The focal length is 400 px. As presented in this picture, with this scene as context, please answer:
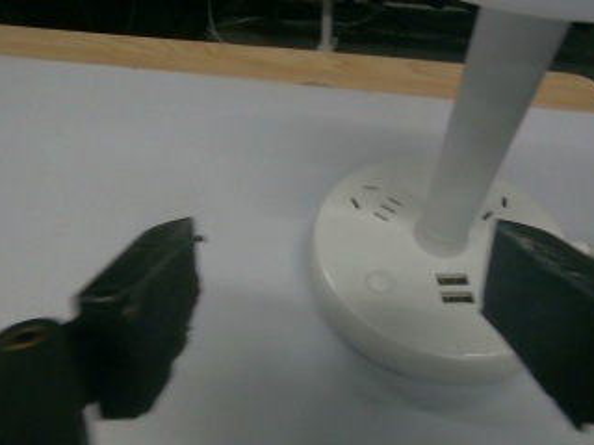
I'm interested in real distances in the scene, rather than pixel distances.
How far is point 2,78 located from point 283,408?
13.88 inches

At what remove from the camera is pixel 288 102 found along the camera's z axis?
0.31m

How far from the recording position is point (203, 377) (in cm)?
17.5

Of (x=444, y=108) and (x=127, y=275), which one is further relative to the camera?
(x=444, y=108)

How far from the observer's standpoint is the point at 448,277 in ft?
0.56

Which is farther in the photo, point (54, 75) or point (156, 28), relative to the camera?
point (156, 28)

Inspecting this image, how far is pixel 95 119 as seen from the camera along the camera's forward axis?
0.976ft

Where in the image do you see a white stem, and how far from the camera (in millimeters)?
[477,119], 132 millimeters

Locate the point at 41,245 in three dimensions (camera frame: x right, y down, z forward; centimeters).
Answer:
(-14.1, 1.3, 22.2)

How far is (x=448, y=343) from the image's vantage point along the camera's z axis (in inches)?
6.07

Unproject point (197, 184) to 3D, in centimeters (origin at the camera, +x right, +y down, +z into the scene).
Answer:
(-6.2, -2.4, 25.2)

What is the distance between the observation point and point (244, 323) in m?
0.19

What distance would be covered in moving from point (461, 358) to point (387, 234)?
0.06 metres

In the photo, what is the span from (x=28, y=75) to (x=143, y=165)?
0.17 metres

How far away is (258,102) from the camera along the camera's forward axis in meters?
0.31

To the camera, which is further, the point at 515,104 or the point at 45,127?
the point at 45,127

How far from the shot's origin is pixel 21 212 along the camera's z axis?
23.8 centimetres

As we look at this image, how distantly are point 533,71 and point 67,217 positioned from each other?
0.24 meters
